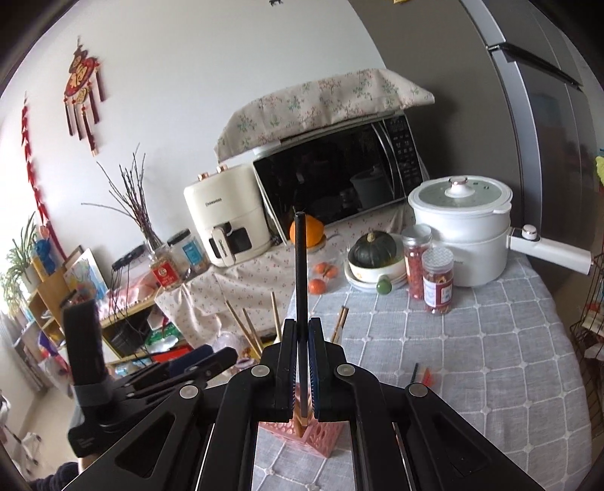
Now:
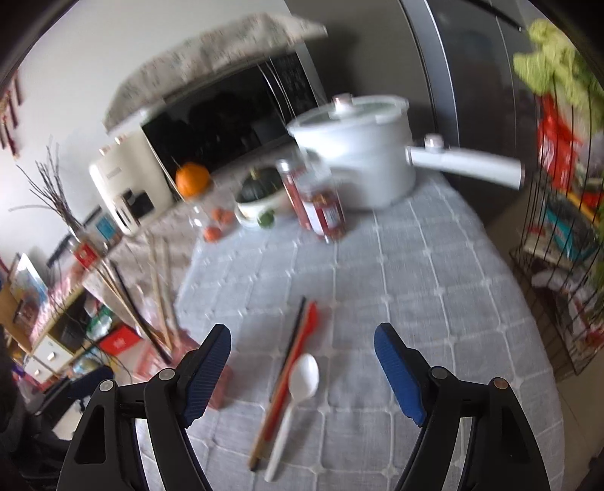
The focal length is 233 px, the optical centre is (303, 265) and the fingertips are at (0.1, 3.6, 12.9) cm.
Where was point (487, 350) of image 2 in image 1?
[550, 412]
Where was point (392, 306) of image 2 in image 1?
[488, 376]
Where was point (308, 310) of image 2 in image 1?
[422, 376]
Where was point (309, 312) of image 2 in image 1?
[423, 377]
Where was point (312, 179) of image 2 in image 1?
[435, 259]
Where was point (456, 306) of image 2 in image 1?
[533, 377]
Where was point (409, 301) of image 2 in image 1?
[500, 373]
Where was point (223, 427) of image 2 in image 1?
[329, 473]
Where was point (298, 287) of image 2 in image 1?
[410, 353]
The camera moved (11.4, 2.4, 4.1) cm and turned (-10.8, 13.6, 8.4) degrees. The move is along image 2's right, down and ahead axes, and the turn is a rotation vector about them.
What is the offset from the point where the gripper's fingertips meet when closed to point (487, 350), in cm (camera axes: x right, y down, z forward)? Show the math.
Same point in image 1: (550, 412)
Lens distortion: too large to triangulate
Estimated depth ~ 18.3 cm
Right of the camera ~ 20.1 cm
Down from the camera ~ 9.3 cm
Offset = (right, down, depth) - fingertips = (20.1, 9.3, 18.3) - (0.1, 3.6, 12.9) = (20.0, 5.7, 5.4) cm
Between the fingers? no
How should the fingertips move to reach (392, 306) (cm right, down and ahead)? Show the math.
Same point in image 1: (488, 376)
Lens distortion: too large to triangulate
Estimated depth ~ 27.5 cm
Right of the camera ~ 11.2 cm
Down from the camera ~ 5.1 cm
Offset = (right, down, depth) - fingertips = (11.2, 5.1, 27.5) - (0.1, 3.6, 12.9) = (11.1, 1.5, 14.6) cm
Between the fingers? no
